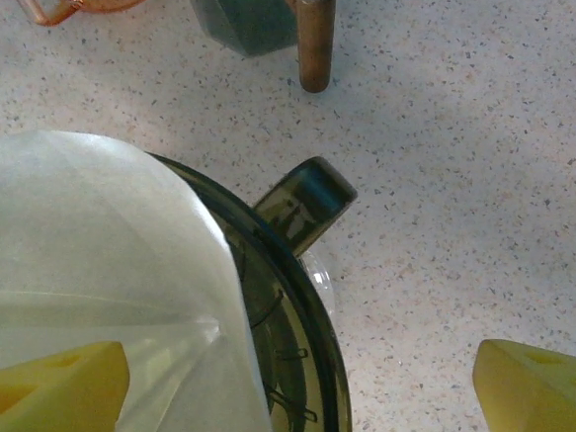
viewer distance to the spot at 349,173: 260 mm.
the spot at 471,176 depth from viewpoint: 254 mm.
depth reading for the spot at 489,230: 249 mm.
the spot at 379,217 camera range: 256 mm.
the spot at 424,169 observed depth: 256 mm.
